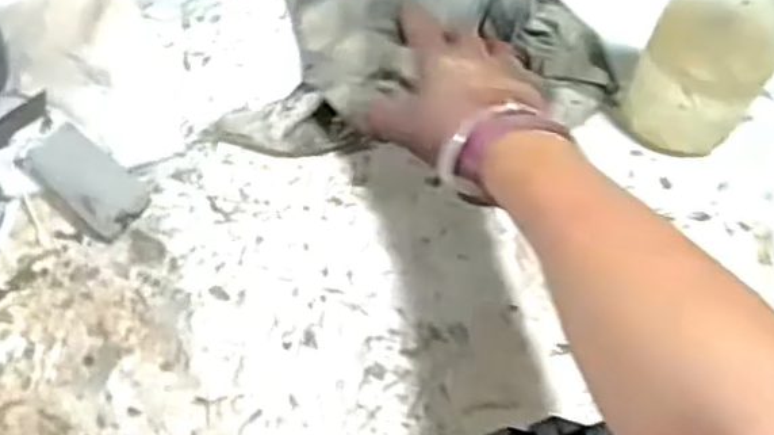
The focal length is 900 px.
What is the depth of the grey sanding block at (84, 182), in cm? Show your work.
Opposite edges: (41, 136), (134, 221)
Actual size ≈ 7.6 cm
Size in pixels = √((134 - 41)² + (221 - 136)²) = 126 px
Distance from the camera = focal length × actual size / size in pixels = 900 × 7.6 / 126 = 54.3 cm
